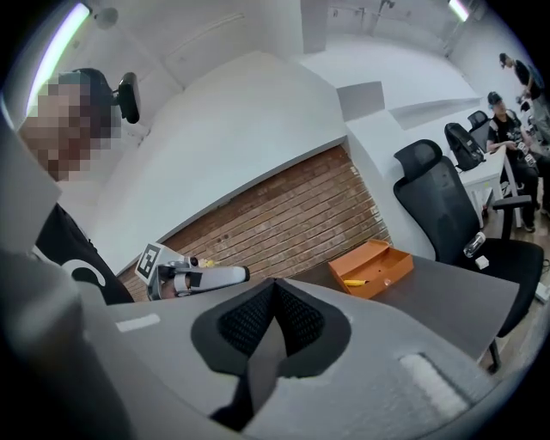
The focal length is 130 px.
The range from the camera to the box near (371,268) is 420 mm.
The range from the camera to the surface at (289,99) is 742 mm.
The range from the camera to the surface at (325,230) is 797 mm.
The range from the camera to the surface at (261,164) is 751 mm.
